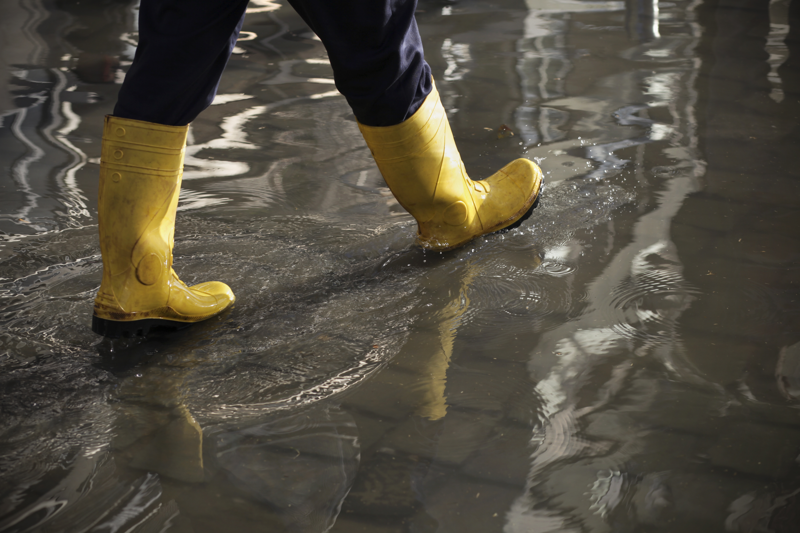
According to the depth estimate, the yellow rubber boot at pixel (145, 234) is 5 ft from the camera.
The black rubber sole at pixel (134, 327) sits 5 ft from the camera.
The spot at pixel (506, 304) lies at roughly 6 ft from the camera.
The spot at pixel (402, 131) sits 6 ft from the camera.
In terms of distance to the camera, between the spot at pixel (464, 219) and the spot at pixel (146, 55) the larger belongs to the spot at pixel (464, 219).
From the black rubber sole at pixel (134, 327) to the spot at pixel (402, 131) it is 2 ft.
